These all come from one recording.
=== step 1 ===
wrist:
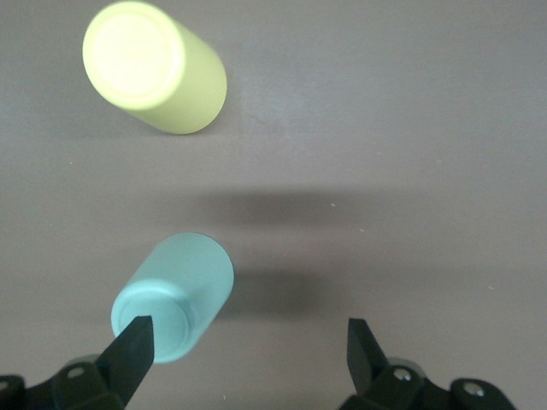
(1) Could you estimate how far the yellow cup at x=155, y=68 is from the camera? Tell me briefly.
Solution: Estimated at 17.5 cm.
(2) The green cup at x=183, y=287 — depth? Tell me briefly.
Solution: Approximately 20.2 cm.
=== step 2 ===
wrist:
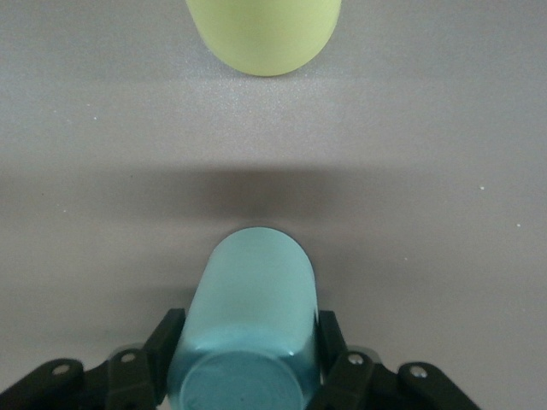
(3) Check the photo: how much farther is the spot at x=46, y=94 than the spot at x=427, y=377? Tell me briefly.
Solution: The spot at x=46, y=94 is farther by 7.5 cm.
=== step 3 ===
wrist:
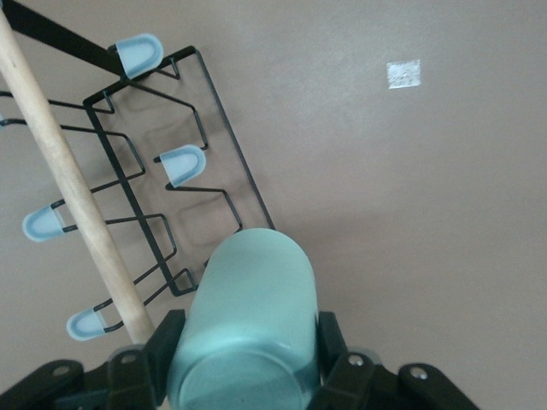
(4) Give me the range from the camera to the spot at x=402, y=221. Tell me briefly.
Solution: Approximately 33.4 cm.
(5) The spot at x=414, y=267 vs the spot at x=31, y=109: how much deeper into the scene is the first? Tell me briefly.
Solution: Around 17.0 cm deeper.
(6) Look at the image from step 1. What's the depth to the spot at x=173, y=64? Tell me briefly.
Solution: 17.6 cm.
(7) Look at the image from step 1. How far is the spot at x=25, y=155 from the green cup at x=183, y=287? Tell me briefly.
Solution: About 18.5 cm apart.
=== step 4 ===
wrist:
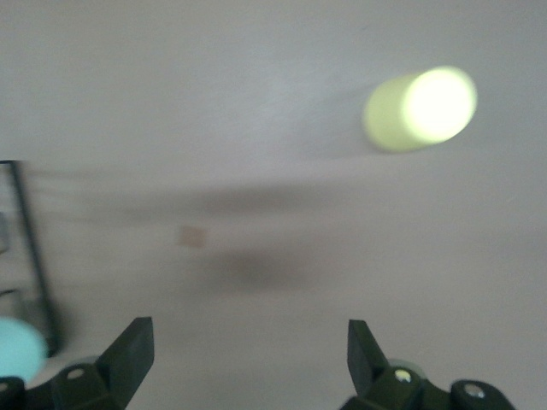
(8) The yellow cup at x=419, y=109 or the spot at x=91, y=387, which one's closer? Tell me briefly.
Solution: The spot at x=91, y=387 is nearer the lens.
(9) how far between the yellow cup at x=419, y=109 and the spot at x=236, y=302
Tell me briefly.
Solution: Around 27.1 cm, point to point.
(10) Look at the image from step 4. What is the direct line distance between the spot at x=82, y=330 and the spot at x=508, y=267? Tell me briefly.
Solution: They're about 49.4 cm apart.
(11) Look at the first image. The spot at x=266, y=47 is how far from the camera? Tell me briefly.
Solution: Looks like 25.0 cm.
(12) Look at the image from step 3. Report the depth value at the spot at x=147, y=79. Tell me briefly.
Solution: It's about 33.6 cm away.
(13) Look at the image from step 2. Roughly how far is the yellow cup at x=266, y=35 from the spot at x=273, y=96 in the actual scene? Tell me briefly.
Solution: About 5.2 cm.
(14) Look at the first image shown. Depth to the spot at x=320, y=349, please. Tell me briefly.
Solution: About 29.0 cm.
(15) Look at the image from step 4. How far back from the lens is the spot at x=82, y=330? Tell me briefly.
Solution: Maybe 38.3 cm.
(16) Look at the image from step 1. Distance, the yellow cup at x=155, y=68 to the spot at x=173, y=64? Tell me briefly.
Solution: Straight line: 1.0 cm.
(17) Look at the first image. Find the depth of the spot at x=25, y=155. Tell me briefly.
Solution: Maybe 26.7 cm.
